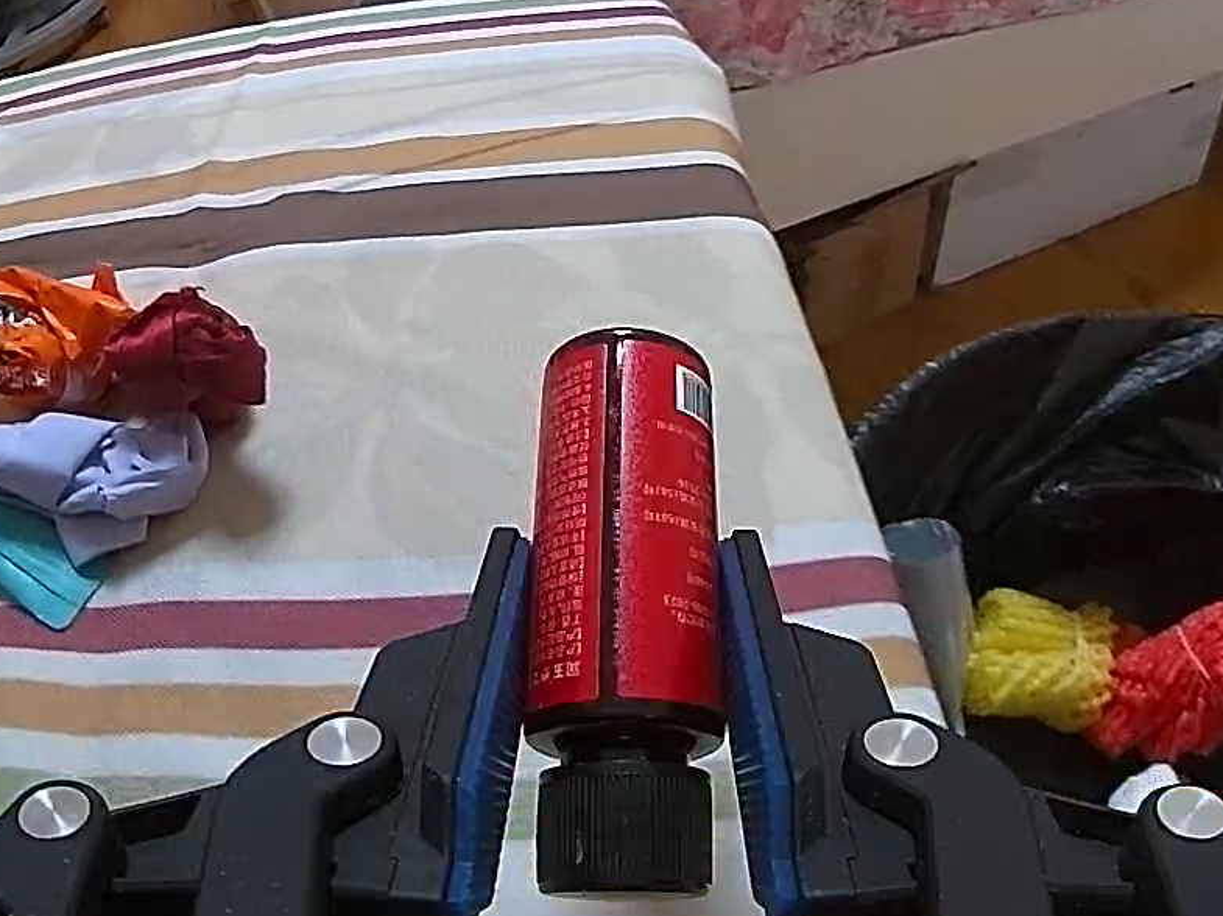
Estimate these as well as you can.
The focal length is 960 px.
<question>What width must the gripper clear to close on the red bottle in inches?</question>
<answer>0.8 inches.</answer>
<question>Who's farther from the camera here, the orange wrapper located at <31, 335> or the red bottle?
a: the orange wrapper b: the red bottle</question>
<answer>a</answer>
